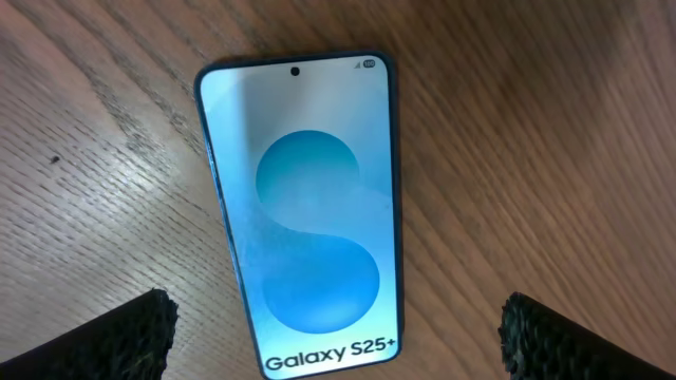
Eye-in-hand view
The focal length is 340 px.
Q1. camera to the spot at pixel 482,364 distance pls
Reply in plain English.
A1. The camera is 0.216 metres from the spot at pixel 482,364.

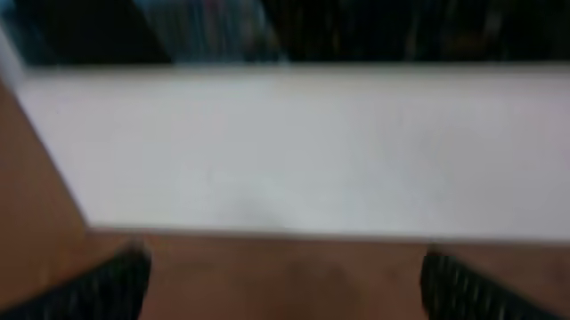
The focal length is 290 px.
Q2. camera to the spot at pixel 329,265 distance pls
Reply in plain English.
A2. The camera is 0.613 metres from the spot at pixel 329,265.

